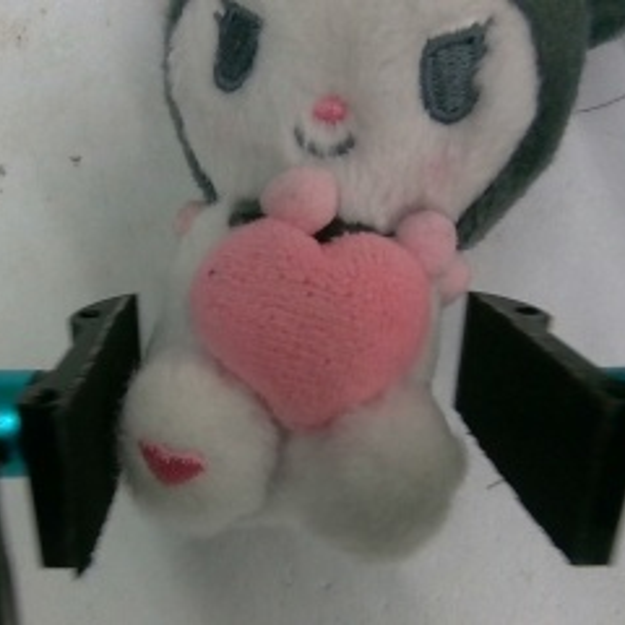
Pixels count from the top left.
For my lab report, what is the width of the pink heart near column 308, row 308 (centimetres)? 3 cm
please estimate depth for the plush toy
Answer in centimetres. 7 cm
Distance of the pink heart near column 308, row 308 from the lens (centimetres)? 7 cm
